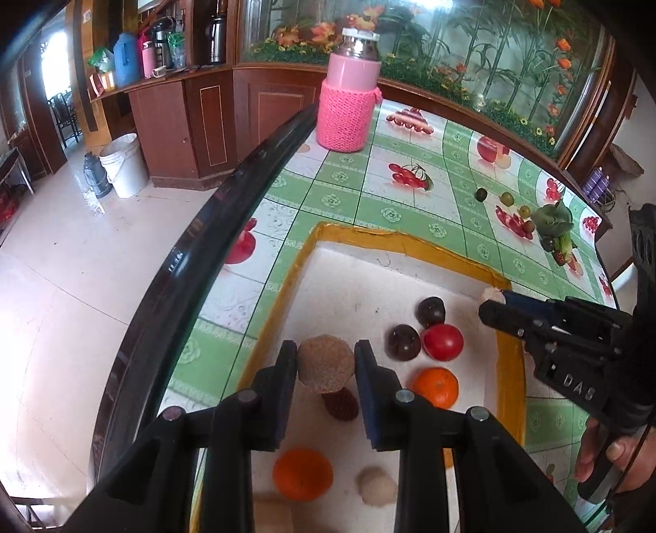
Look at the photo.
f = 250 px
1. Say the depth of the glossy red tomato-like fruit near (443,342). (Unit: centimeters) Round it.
Approximately 17 centimeters.
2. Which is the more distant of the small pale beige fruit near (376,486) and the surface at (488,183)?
Farther: the surface at (488,183)
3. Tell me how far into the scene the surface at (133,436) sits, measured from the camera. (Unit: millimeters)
Approximately 112 millimeters.
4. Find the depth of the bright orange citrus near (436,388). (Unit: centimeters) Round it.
Looks like 14 centimeters.
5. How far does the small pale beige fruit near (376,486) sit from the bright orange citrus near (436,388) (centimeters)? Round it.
~8 centimeters
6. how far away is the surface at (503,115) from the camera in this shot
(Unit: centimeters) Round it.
Approximately 79 centimeters.
